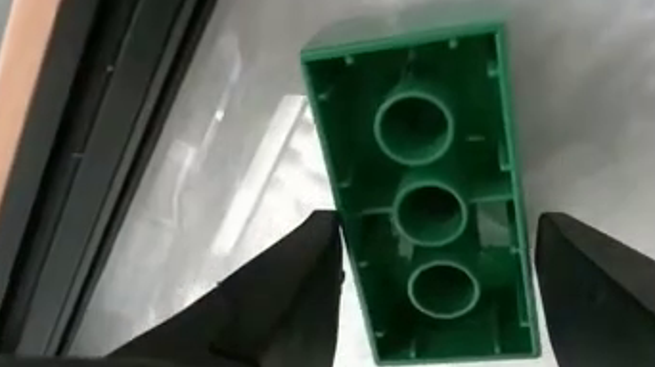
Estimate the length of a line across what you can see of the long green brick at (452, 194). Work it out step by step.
True size ≈ 3.2 cm
Endpoints: (338, 209), (520, 186)
Apparent size = sqrt((520 - 338)^2 + (209 - 186)^2) = 183 px
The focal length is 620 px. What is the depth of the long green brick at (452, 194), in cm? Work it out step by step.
Depth = focal length * true size / apparent size = 620 * 3.2 / 183 = 10.8 cm
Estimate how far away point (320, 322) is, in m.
0.087
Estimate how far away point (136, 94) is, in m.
0.118
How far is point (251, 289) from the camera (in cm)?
7.6
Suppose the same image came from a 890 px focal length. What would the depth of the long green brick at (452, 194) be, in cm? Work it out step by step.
Depth = focal length * true size / apparent size = 890 * 3.2 / 183 = 15.6 cm
